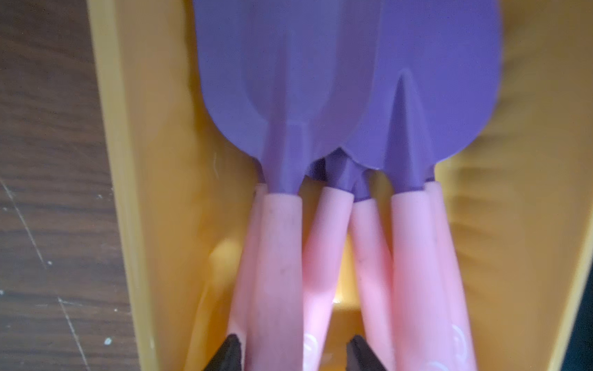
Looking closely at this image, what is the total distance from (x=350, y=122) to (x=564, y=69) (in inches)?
3.49

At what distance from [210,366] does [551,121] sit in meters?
0.161

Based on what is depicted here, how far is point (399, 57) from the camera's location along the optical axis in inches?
4.07

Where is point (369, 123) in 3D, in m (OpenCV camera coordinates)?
(0.033, -0.026, 0.107)

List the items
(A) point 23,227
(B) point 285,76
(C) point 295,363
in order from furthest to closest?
(A) point 23,227
(B) point 285,76
(C) point 295,363

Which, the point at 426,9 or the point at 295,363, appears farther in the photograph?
the point at 426,9

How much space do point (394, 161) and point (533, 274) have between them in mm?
77

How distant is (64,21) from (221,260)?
129mm

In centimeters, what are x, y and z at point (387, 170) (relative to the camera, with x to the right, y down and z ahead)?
(4.2, -0.6, 11.1)

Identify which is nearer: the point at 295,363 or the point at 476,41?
the point at 295,363

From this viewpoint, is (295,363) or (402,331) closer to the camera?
(295,363)

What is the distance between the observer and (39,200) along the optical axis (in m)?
0.116

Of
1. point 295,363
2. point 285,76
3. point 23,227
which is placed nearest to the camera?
point 295,363

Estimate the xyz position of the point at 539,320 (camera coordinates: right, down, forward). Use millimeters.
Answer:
(107, 56, 102)

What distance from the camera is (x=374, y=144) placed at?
0.109m

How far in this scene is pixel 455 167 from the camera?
142 mm

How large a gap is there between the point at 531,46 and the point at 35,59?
0.741 ft

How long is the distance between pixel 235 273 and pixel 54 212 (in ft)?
0.323

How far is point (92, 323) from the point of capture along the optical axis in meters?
0.129

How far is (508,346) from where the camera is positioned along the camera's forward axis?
111mm

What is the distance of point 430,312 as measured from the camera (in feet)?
0.324

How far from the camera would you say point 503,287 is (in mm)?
116

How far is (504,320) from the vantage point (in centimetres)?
11.4
